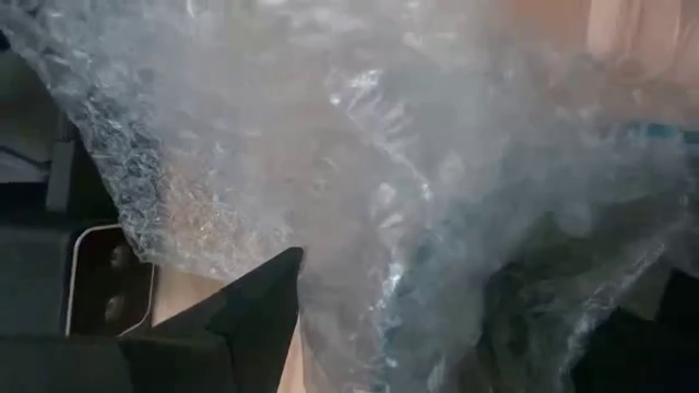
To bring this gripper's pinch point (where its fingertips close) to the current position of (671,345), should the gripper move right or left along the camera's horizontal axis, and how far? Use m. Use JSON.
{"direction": "right", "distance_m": 0.037}

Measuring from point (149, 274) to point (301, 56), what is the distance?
4.51 inches

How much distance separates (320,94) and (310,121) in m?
0.012

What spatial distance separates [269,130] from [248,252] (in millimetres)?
50

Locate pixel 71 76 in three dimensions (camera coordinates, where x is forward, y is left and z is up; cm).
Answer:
(13.0, 10.3, 4.5)

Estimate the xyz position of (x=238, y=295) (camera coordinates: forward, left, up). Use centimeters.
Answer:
(7.1, 2.2, -2.0)

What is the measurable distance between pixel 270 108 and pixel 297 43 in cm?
3.0

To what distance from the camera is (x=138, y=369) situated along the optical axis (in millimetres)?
35

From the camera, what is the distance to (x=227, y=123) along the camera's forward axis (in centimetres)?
14.3

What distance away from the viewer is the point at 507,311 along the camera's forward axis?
0.272ft

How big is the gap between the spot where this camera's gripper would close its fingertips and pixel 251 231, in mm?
61

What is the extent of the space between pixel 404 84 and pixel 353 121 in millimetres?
26

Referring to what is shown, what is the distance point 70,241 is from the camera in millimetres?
111

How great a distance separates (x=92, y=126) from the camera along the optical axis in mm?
130

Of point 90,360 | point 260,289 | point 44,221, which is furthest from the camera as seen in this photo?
point 44,221

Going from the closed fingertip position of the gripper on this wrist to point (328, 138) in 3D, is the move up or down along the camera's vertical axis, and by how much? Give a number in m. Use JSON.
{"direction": "up", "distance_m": 0.042}

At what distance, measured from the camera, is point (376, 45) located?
5.73 inches

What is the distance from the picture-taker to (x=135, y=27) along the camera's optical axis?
0.138 meters

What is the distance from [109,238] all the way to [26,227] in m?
0.023

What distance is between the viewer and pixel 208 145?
0.143 meters

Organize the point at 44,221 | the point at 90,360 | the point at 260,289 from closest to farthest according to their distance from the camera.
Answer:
1. the point at 90,360
2. the point at 260,289
3. the point at 44,221

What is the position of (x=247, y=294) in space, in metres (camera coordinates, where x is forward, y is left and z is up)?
(0.072, 0.021, -0.019)

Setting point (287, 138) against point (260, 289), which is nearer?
point (260, 289)

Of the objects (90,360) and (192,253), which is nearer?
(90,360)

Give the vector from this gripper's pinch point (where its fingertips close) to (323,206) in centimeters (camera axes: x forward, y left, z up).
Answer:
(3.0, 2.1, 1.5)

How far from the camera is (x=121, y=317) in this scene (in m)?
0.137

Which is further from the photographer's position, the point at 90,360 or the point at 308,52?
the point at 308,52
